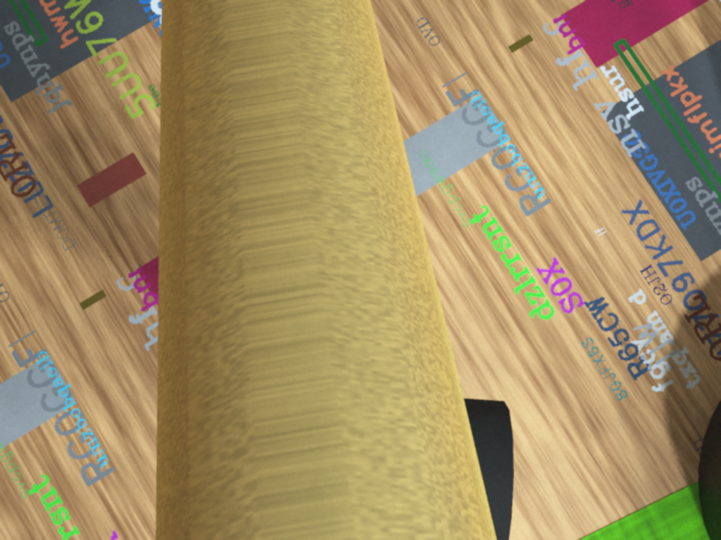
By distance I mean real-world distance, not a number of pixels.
The distance from the spot at (x=715, y=496) to the spot at (x=459, y=353) is 5.9 inches.
The range from the camera to the spot at (x=408, y=444) is 5.2 inches.
Taking depth into account, the spot at (x=408, y=444) and the spot at (x=43, y=240) are 18.1 inches apart.
Of the two, the spot at (x=431, y=373) and the spot at (x=715, y=496), the farther is the spot at (x=715, y=496).
In this image, the depth of the spot at (x=459, y=353) is roughly 21.4 inches.
The spot at (x=230, y=460) has a depth from the camera of 5.2 inches.
Seen from the camera, the spot at (x=43, y=240) lies at a depth of 21.7 inches.
From the viewpoint of this photo, the spot at (x=2, y=326) is 21.5 inches away.
